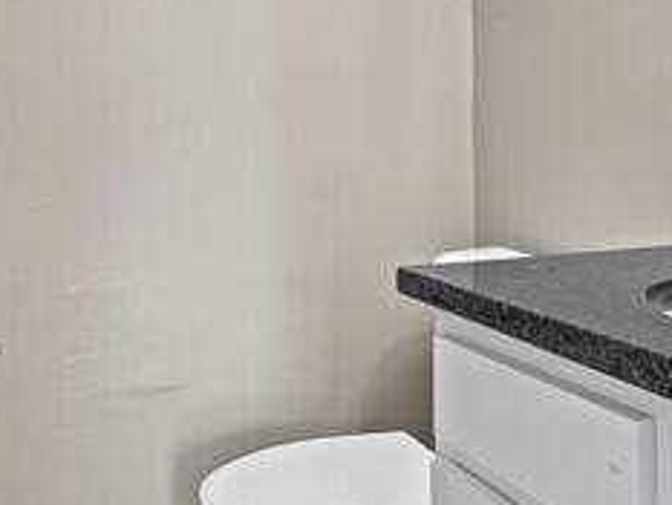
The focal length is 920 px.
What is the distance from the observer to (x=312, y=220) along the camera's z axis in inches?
75.2

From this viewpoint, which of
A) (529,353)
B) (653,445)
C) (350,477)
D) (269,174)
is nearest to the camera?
(653,445)

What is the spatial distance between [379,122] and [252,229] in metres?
0.36

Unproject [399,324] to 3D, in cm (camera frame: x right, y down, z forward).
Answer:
(14, 15, 204)

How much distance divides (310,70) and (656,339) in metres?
1.23

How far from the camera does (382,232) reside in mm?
1986

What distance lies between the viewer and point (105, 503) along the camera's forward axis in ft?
5.87

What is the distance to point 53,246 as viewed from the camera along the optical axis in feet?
5.53

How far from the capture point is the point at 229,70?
1791 mm

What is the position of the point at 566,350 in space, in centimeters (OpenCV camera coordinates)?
(20, 8, 83)

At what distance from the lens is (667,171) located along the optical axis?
1.51 meters

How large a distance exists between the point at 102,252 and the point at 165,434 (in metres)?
0.38

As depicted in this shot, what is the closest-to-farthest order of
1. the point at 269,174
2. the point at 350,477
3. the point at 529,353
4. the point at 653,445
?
the point at 653,445
the point at 529,353
the point at 350,477
the point at 269,174

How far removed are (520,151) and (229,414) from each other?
0.79 meters

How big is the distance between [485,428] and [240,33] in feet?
3.52

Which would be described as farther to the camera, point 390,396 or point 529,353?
point 390,396

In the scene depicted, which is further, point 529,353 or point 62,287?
point 62,287

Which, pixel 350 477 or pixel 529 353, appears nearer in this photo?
pixel 529 353

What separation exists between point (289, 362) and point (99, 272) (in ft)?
1.45

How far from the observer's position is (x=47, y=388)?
5.62ft

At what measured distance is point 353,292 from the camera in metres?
1.98

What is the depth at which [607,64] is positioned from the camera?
1.61 metres

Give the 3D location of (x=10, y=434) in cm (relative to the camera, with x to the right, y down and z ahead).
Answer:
(-58, 32, 169)
